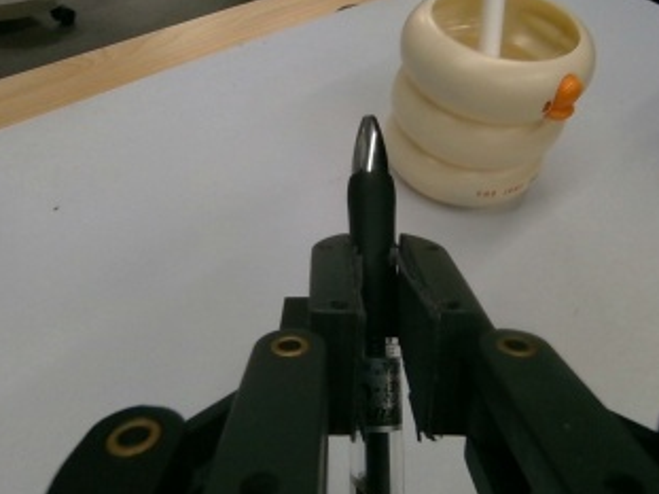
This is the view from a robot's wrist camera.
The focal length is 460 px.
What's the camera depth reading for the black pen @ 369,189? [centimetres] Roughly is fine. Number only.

9

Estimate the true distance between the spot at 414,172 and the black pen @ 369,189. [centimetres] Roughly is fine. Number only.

20

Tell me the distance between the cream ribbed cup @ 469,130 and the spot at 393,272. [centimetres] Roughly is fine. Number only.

18

